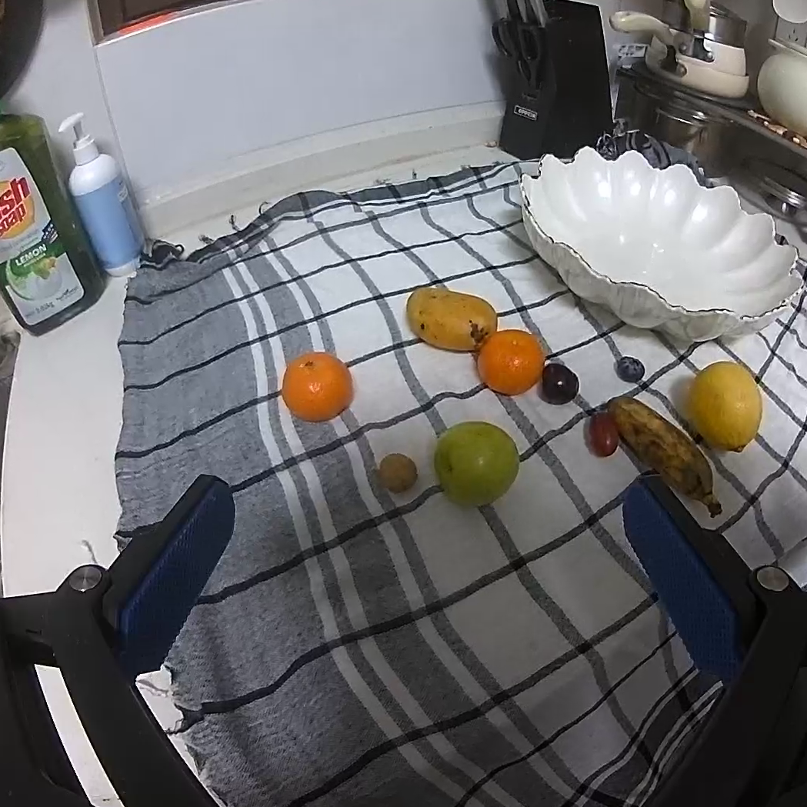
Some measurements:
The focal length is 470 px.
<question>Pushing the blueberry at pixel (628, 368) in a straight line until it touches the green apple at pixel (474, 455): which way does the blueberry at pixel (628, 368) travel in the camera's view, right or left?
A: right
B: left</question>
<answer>B</answer>
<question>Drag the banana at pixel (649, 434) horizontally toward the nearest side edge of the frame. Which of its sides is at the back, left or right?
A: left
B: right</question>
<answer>A</answer>
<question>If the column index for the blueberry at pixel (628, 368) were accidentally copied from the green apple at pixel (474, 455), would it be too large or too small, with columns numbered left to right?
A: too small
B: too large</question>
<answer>A</answer>
